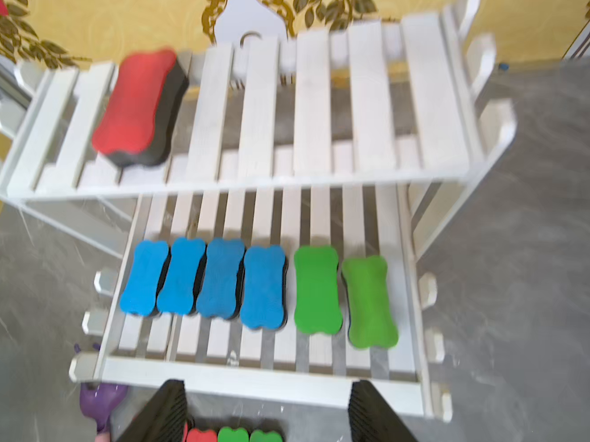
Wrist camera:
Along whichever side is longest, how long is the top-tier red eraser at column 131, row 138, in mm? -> ~73 mm.
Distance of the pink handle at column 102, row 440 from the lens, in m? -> ~0.383 m.
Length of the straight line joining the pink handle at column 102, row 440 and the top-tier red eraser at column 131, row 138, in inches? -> ~15.5 in.
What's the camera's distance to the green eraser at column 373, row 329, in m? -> ~0.237 m.
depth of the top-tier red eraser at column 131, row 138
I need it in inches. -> ~6.6 in.
